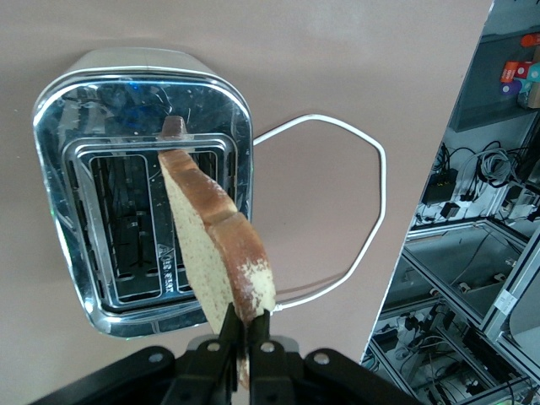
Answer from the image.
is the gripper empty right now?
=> no, it's holding a slice of bread.
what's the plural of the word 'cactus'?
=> the plural of 'cactus' is 'cacti' or 'cactuses'.
Could you figure out which of the bread at (215, 245) and the spot at (132, 275) is farther away?
=> The spot at (132, 275).
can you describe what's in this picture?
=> a black robot gripper is holding a slice of bread over a shiny toaster on a plain tabletop, with a metal frame and cables off to the right.
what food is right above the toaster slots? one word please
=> bread
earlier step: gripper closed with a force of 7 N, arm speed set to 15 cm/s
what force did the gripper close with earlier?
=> it closed with a force of 7 N.
